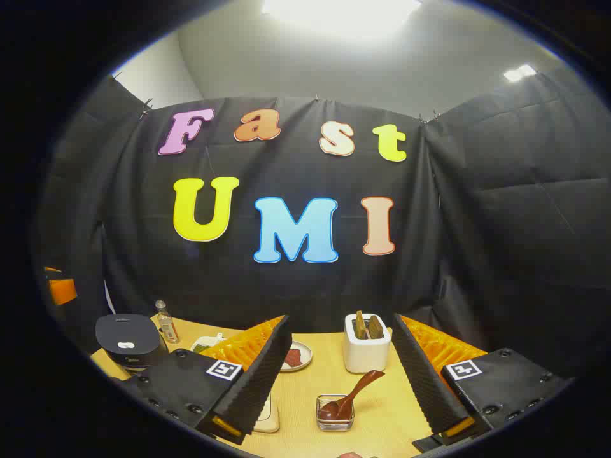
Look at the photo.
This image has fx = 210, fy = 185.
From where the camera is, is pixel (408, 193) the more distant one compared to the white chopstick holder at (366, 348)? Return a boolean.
True
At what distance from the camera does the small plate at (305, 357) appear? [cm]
About 56.6 cm.
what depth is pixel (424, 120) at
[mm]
About 1144 mm.
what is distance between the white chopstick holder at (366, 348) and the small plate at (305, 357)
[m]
About 0.237 m.
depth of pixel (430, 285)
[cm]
About 87.1 cm.
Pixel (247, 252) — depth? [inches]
About 34.0 in.
